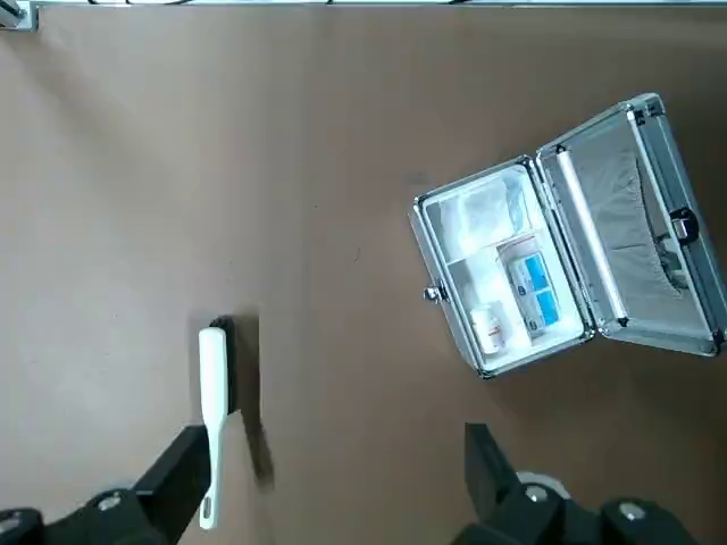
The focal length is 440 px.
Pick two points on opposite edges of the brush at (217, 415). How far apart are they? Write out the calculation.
Actual size ≈ 31.6 cm
Edges: (217, 318), (218, 517)
Size in pixels = sqrt((218 - 217)^2 + (517 - 318)^2) = 199 px
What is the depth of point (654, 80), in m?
0.660
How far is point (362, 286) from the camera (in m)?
0.674
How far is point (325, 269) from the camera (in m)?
0.674
